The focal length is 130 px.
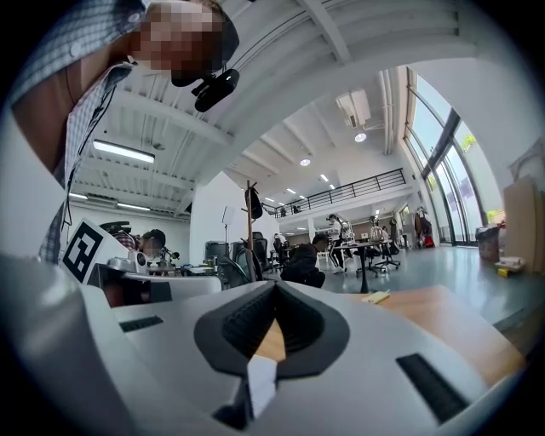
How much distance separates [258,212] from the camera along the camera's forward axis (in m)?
1.209

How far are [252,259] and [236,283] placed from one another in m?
0.234

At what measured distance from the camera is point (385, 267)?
2066mm

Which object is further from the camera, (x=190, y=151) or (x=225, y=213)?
(x=225, y=213)

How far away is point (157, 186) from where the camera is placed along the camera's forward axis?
9.418 feet

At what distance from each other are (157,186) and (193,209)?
156.5 cm

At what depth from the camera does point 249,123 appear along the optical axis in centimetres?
159.3

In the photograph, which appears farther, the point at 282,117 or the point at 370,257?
the point at 370,257

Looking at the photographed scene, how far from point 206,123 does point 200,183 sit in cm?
169.3

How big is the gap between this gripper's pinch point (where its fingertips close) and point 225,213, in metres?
2.901

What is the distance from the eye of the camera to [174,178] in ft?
8.873

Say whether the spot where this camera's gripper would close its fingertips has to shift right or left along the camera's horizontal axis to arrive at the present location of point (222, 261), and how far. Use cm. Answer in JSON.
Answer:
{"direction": "left", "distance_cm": 39.1}

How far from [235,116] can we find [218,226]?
265.6 cm

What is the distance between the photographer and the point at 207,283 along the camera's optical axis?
0.125 metres

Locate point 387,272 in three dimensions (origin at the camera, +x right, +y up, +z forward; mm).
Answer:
(2245, -1059, 1974)

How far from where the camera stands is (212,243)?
9.628 feet

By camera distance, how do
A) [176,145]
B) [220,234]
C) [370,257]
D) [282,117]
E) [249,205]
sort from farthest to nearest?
[220,234] → [370,257] → [176,145] → [282,117] → [249,205]

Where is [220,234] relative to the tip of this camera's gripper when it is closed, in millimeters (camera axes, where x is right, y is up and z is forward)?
(-1484, -373, 3247)

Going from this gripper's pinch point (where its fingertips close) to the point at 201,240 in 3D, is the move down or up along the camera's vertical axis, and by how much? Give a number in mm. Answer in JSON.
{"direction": "down", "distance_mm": 471}

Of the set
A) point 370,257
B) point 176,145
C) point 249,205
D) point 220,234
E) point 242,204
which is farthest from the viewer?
point 242,204

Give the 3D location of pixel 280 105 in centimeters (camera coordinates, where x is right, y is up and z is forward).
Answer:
(6.4, 141.3, 128.6)

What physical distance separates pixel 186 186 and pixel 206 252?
71.24 inches

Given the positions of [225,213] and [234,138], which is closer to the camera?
[234,138]

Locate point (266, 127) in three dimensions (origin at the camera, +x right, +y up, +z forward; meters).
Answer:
(-0.126, 1.237, 1.516)

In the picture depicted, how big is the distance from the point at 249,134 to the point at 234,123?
34.0 centimetres

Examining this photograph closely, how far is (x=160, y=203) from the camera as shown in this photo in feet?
11.836

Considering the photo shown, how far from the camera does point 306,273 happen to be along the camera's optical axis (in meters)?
1.474
